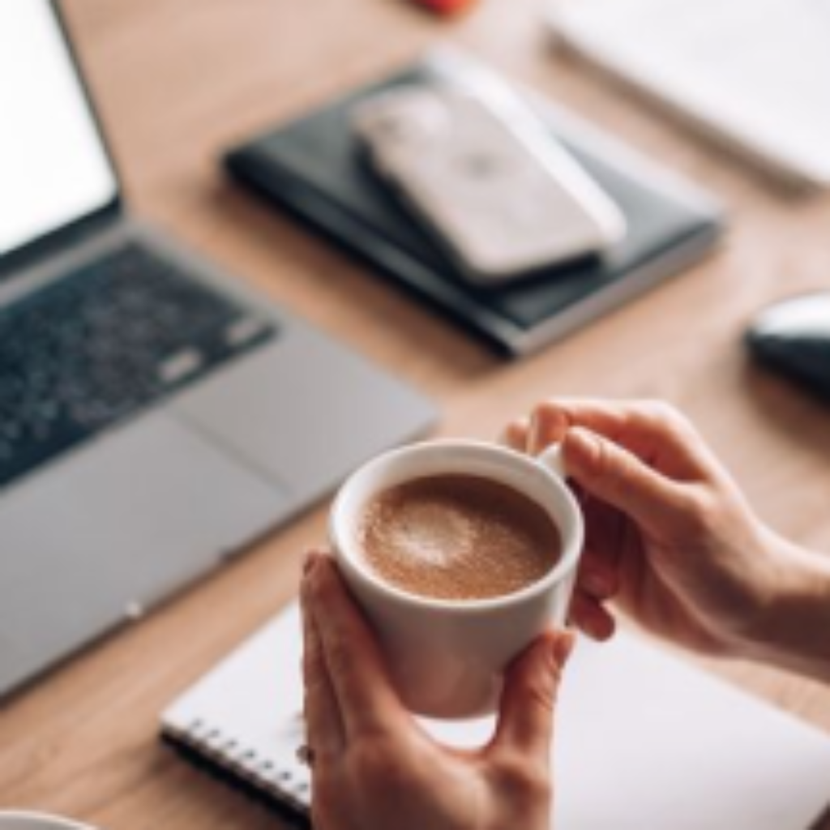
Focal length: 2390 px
Query: What's the distance from my viewpoint to the white smartphone?
Result: As far as I can tell, the white smartphone is 1.14 m from the camera.
Query: What's the distance from my viewpoint to the white ceramic mug seen at <456, 630>?
Result: As far as I can tell, the white ceramic mug seen at <456, 630> is 0.77 m from the camera.
Query: What's the distance from my viewpoint to pixel <515, 539>?
Result: As far as I can tell, pixel <515, 539> is 0.81 m from the camera.
Query: What's the distance from my viewpoint to the dark notebook seen at <414, 258>?
Result: As far as I can tell, the dark notebook seen at <414, 258> is 1.12 m from the camera.
Query: What's the distance from my viewpoint to pixel <285, 160>?
Result: As far as I can tell, pixel <285, 160> is 1.19 m from the camera.
Query: What's the distance from my viewpoint to the mug rim seen at <460, 605>?
Result: As far as I can tell, the mug rim seen at <460, 605> is 0.77 m from the camera.
